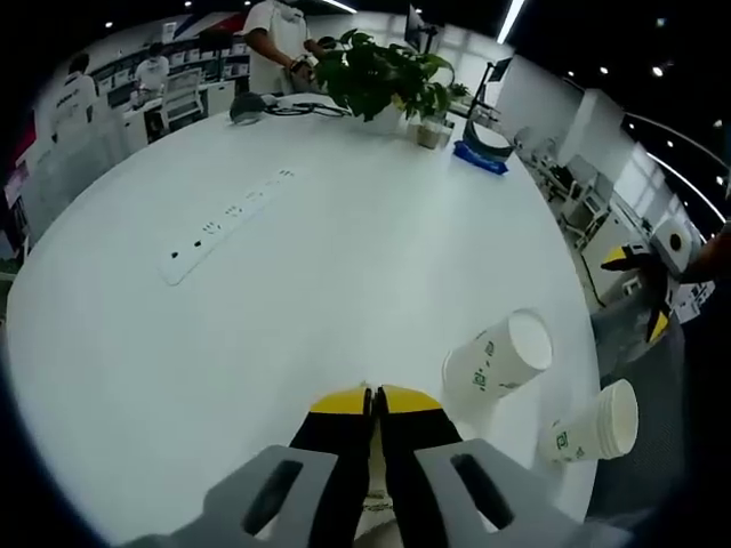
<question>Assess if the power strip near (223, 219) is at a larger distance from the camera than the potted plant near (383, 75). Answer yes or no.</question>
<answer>No.</answer>
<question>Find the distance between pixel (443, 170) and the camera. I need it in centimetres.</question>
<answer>51.5 centimetres.</answer>
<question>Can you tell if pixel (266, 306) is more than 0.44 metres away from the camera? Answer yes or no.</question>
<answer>No.</answer>
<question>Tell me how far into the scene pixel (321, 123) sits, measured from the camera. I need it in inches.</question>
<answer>23.6 inches.</answer>
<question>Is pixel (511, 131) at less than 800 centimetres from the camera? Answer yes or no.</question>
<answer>Yes.</answer>
